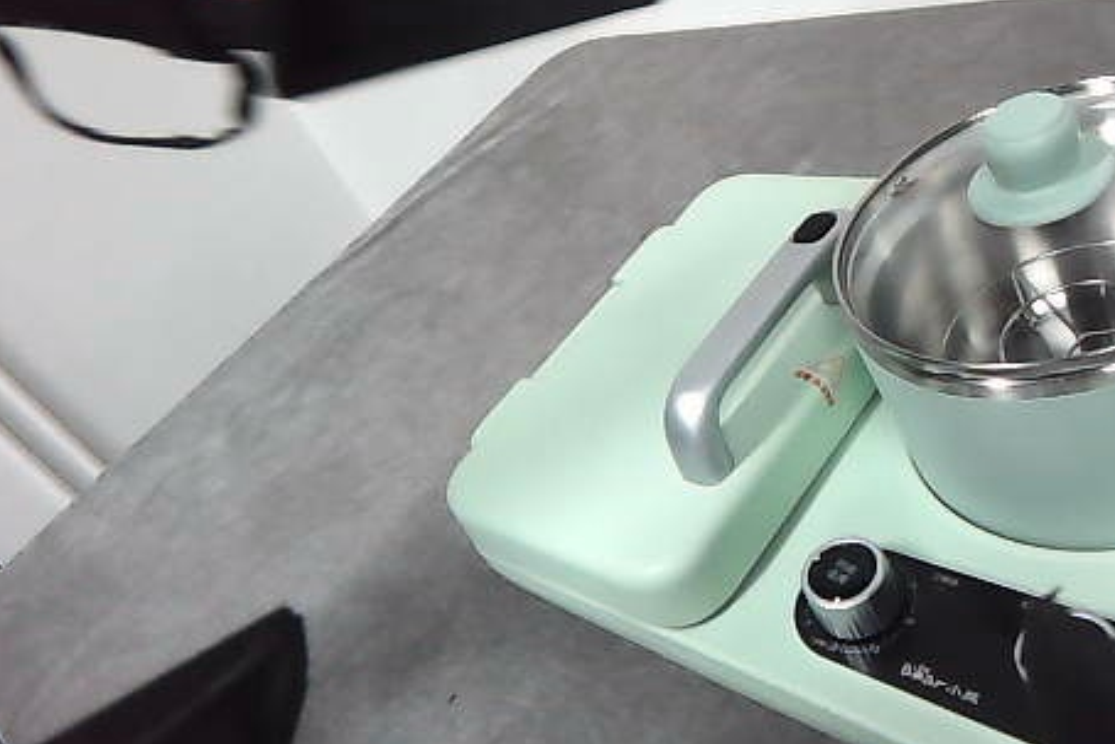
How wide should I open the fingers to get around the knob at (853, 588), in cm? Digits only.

3.3

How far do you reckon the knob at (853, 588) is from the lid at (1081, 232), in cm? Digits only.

14.9

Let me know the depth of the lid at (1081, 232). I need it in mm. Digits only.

387

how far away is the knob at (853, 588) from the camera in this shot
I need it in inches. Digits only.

15.8

